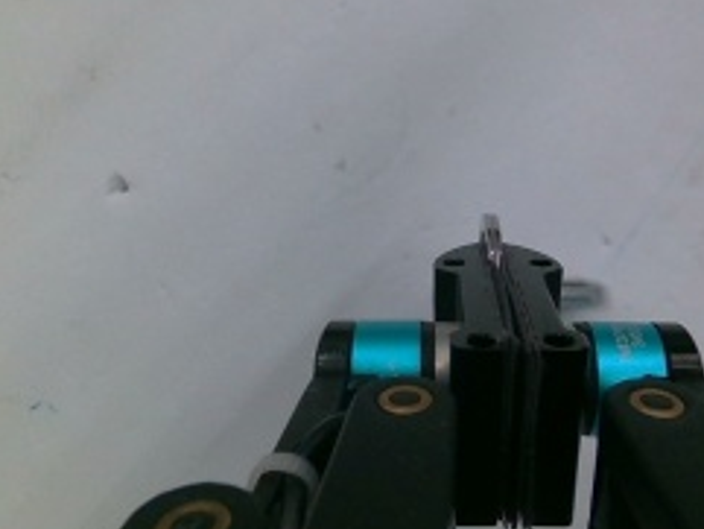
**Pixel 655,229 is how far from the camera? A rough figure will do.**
15 centimeters.

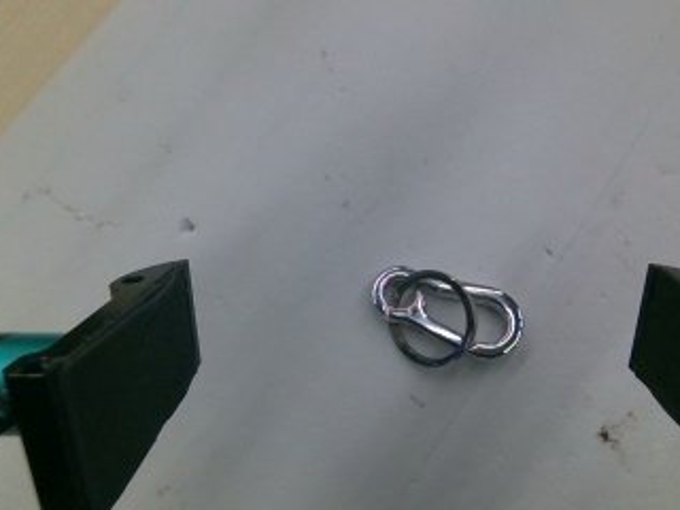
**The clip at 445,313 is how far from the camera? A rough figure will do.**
15 centimeters.

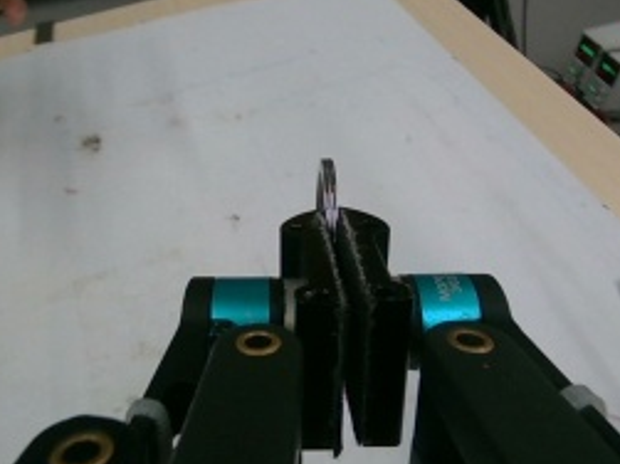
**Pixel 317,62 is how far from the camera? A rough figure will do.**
51 centimeters.

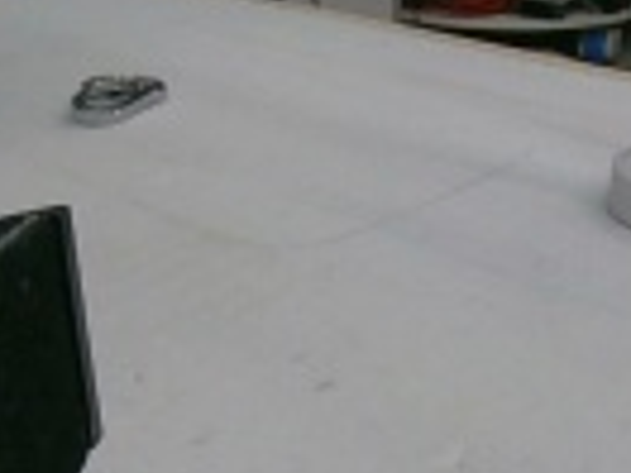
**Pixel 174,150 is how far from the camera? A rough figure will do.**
41 centimeters.

